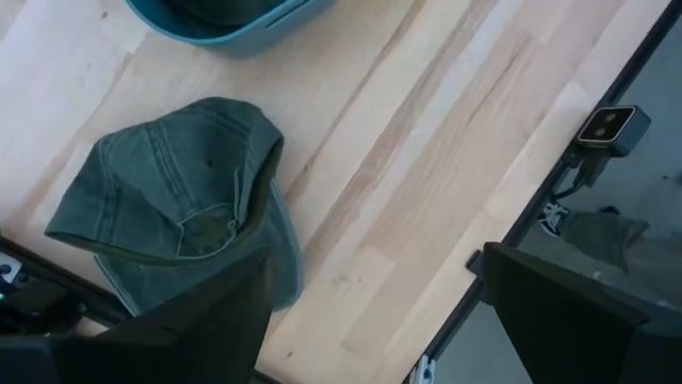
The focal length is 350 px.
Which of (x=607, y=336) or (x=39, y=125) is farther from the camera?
(x=39, y=125)

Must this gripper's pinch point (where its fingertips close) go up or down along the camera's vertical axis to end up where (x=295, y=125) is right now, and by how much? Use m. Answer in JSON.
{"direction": "up", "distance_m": 0.091}

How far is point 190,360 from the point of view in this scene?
0.197ft

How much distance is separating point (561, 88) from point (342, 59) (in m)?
0.249

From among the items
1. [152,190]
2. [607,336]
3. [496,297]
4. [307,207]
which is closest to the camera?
[607,336]

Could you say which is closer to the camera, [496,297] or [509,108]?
[496,297]

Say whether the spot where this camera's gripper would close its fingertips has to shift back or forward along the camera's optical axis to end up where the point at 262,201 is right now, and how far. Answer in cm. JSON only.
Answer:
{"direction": "forward", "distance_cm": 20.4}

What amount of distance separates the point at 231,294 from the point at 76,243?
0.276 metres

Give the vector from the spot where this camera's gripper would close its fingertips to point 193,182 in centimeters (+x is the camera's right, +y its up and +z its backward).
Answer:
(-14.4, 3.1, -19.6)

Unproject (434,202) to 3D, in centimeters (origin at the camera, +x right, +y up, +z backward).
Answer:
(10.1, -0.7, -38.6)

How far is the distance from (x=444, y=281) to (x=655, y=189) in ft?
4.842

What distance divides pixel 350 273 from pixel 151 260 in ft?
0.646

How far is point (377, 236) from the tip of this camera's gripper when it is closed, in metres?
0.276

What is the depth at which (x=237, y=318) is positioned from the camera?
78 mm

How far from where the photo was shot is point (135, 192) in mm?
308

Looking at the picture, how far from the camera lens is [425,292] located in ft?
1.319

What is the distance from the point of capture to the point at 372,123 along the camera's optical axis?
36.2 centimetres

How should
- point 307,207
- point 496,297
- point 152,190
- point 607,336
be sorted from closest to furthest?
point 607,336
point 496,297
point 152,190
point 307,207

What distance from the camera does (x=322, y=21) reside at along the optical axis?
340 mm

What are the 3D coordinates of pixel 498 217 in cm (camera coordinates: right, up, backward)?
(17.9, -2.5, -39.9)

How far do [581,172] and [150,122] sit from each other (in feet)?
1.462

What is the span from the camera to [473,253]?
0.402 m

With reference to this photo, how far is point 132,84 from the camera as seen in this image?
0.324 meters

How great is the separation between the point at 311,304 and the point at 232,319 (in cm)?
32.3

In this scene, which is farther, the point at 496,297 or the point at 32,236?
the point at 32,236

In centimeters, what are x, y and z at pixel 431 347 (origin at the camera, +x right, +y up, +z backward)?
(10.5, -18.2, -41.3)

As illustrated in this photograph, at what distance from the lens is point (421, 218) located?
0.387 m
